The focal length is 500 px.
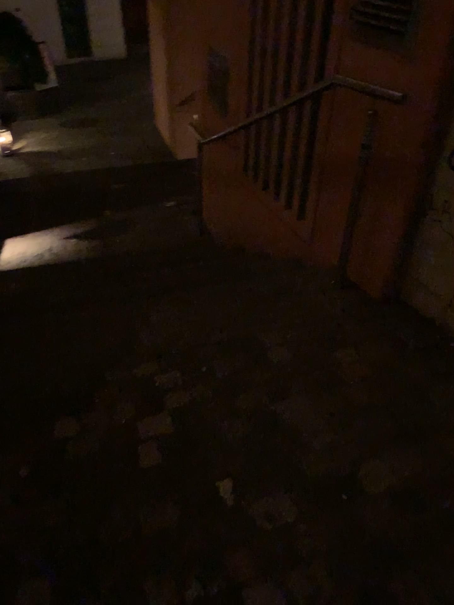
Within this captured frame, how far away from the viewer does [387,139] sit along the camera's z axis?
188 centimetres

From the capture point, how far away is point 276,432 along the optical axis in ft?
5.23

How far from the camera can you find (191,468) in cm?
149

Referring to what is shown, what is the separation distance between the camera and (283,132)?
2543 mm

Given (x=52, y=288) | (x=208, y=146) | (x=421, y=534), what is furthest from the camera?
(x=208, y=146)

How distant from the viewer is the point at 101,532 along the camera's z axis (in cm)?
132

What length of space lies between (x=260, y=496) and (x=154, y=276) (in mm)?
1525

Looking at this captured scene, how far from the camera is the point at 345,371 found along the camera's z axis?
6.01ft

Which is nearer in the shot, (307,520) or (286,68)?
(307,520)

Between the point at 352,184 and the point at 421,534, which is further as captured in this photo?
the point at 352,184

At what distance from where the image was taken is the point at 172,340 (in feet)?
6.58

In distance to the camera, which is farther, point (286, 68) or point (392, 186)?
point (286, 68)

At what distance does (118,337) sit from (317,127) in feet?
4.27

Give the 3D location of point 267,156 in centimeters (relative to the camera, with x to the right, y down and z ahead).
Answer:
(24, -80, 288)

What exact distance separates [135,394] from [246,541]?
0.66 m

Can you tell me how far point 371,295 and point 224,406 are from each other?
0.90 meters

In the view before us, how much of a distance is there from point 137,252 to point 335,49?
208cm

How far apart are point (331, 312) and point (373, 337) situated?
0.76 feet

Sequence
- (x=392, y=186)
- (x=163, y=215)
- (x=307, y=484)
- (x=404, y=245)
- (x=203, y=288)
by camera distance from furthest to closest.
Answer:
(x=163, y=215), (x=203, y=288), (x=404, y=245), (x=392, y=186), (x=307, y=484)

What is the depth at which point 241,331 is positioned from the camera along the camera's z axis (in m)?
2.05

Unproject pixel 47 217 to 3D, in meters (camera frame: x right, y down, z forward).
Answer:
(-1.60, -0.70, 4.51)

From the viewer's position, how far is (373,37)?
1.96 m

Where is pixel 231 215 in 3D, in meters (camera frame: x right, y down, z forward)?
(0.04, -0.56, 3.47)
